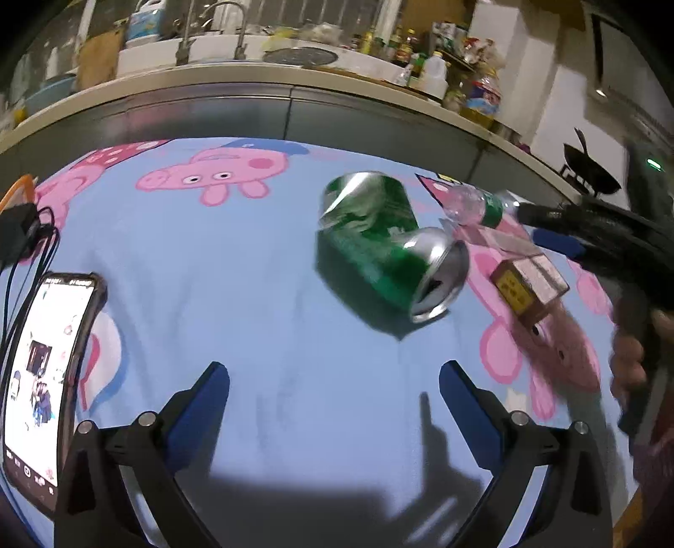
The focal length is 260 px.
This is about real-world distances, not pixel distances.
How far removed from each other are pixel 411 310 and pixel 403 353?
2.7 cm

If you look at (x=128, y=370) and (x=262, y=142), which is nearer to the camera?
(x=128, y=370)

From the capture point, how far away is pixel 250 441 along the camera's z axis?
0.096 meters

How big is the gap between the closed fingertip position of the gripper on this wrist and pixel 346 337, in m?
0.017

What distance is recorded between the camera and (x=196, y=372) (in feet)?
0.362

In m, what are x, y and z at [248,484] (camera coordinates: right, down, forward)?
(-0.036, 0.083, 0.083)

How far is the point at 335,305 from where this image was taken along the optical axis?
0.511 feet

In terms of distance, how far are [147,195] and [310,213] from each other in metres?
0.167

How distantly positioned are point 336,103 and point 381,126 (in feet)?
0.505

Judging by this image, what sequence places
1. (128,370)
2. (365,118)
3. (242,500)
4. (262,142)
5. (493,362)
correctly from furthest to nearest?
(365,118) → (262,142) → (493,362) → (128,370) → (242,500)

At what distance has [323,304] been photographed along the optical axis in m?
0.154

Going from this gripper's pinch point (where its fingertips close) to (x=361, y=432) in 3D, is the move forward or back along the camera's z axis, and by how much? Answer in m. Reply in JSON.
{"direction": "back", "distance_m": 0.021}

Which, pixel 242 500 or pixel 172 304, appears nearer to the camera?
pixel 242 500

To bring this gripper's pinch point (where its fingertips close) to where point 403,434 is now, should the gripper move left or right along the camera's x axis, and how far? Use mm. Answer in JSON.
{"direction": "right", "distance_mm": 36}

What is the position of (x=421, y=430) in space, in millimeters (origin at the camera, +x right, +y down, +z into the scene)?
(46, 73, 114)

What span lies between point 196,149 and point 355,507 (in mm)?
402

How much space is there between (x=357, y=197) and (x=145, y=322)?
0.144 metres

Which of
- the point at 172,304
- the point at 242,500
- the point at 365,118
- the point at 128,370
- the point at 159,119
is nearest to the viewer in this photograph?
the point at 242,500

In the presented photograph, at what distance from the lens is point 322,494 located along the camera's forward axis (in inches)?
3.41

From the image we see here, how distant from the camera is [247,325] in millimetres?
134

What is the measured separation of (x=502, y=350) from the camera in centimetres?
15.9

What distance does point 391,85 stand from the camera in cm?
56.5

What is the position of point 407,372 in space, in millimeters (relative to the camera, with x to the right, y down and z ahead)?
(42, 46, 135)

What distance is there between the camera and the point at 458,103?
2.726 feet

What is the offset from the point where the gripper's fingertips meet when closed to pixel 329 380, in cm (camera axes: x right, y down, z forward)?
(-0.1, 1.0, -0.6)

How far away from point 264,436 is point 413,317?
10.6 centimetres

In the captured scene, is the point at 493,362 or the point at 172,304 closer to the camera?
the point at 172,304
